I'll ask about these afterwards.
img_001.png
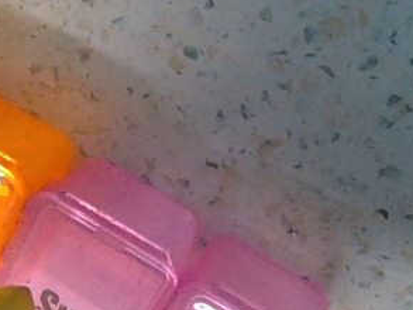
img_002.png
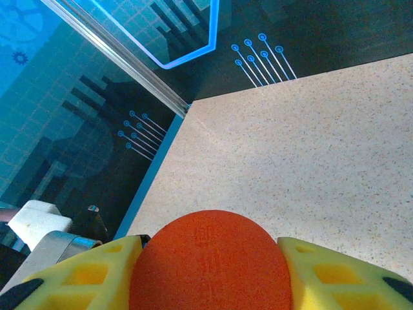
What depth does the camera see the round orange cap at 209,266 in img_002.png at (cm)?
~6.8cm
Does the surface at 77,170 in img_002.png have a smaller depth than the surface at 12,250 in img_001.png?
no
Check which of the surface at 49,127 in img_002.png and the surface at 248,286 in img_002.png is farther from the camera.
the surface at 49,127 in img_002.png
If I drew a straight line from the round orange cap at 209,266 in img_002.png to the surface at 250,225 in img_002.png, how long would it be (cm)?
~1.7cm
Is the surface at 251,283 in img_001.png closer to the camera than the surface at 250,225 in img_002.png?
no
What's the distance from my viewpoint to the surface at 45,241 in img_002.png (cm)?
~10.2cm
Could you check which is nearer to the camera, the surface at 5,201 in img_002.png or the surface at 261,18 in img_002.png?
the surface at 261,18 in img_002.png
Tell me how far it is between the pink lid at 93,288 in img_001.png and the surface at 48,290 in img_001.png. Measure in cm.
~0.8cm
